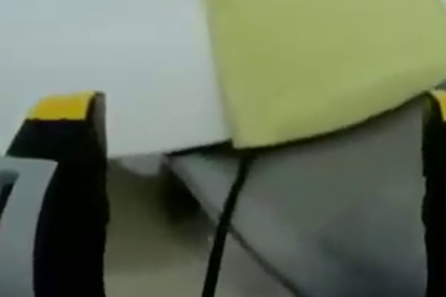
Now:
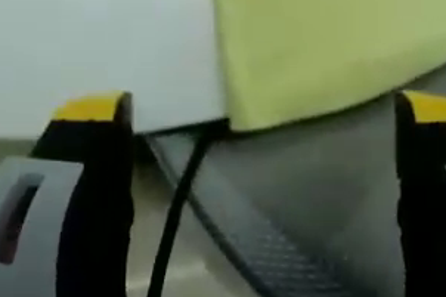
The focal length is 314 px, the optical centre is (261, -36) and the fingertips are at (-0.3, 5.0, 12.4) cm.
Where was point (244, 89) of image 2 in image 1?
[243, 117]
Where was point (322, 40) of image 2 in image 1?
[309, 77]
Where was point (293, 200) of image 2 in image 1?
[300, 207]
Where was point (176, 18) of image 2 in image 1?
[183, 68]
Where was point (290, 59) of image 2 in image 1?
[281, 93]
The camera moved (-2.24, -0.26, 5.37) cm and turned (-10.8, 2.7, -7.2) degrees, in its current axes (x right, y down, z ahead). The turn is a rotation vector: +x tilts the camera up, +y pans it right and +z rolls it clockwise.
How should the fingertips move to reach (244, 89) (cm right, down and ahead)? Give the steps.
Match in image 1: (243, 117)
Lens distortion: too large to triangulate
Depth by eye ~ 15.6 cm
Right of the camera ~ -0.9 cm
Down from the camera ~ 6.6 cm
From the fingertips = (right, down, depth) - fingertips = (-0.9, 6.6, 15.6) - (-0.3, 5.0, 12.4) = (-0.6, 1.6, 3.2) cm
Between the fingers? no
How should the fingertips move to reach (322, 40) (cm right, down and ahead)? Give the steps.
Match in image 1: (309, 77)
Lens distortion: small
With the camera's turn undone = (309, 77) rotated by (10.8, -2.7, 7.2) degrees = (282, 17)
Shift in x = 282 - 322 = -40 px
Pixels from centre = 282 - 261 = 21 px
Depth = (focal length * move right - pixels from centre * move ahead) / shift = (314 * (-2.24) - 21 * 5.37) / (-40) = (-703.36 - 112.77) / (-40) = -816.13 / (-40) = 20.4 cm
Right of the camera ~ 4.1 cm
Down from the camera ~ 5.1 cm
From the fingertips = (right, down, depth) - fingertips = (4.1, 5.1, 20.4) - (-0.3, 5.0, 12.4) = (4.4, 0.1, 8.0) cm
Between the fingers? no
